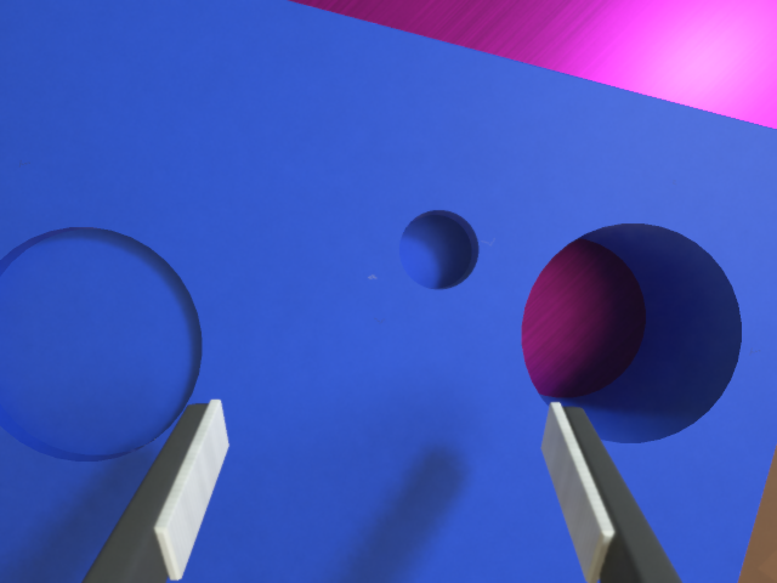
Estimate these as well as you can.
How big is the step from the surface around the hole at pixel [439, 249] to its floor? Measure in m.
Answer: Roughly 0.010 m.
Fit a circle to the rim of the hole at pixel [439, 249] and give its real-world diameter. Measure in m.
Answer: Roughly 0.018 m.
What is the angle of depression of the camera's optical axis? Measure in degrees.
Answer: Roughly 88 degrees.
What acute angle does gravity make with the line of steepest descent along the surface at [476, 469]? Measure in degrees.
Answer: Roughly 90 degrees.
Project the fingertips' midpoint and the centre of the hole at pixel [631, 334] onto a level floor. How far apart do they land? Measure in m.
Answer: Roughly 0.058 m.
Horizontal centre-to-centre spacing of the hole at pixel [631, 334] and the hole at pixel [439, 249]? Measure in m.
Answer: Roughly 0.048 m.
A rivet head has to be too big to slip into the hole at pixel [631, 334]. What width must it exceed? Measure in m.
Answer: Roughly 0.050 m.
